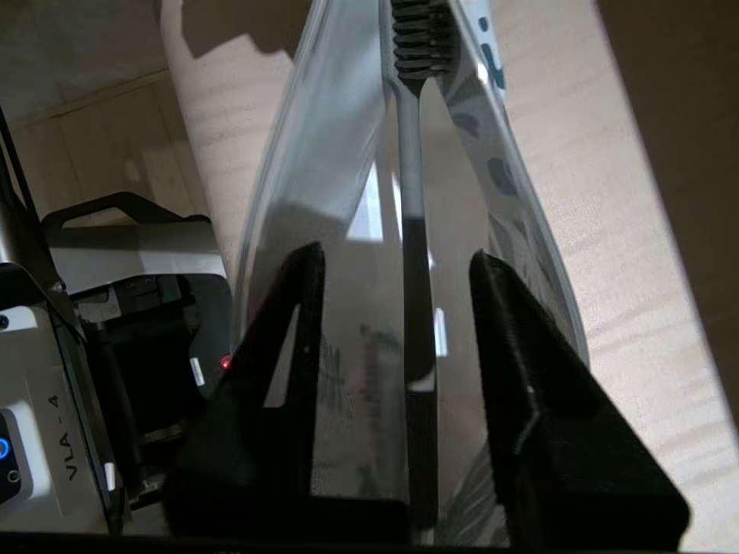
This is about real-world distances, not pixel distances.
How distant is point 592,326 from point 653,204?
0.216ft

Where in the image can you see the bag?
(312, 155)

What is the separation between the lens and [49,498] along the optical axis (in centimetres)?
31.7

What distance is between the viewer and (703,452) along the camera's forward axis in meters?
0.231

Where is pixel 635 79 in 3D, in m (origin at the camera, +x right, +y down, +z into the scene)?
(0.129, -0.096, 0.240)

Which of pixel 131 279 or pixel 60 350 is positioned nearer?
pixel 60 350

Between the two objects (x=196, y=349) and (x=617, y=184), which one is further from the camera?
(x=196, y=349)

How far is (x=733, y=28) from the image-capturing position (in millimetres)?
244

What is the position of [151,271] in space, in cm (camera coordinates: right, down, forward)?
(-33.9, -1.0, 75.8)

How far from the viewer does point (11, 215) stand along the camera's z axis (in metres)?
0.366

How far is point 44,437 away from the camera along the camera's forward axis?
32.9 centimetres

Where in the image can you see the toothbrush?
(411, 193)

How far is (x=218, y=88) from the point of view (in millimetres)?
236

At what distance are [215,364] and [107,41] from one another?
0.797m

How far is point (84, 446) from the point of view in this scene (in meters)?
0.372

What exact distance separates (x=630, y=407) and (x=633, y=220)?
3.46 inches

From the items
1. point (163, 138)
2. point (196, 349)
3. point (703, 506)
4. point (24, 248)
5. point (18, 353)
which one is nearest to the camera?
point (703, 506)

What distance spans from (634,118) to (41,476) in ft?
1.351

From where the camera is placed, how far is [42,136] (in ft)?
3.443
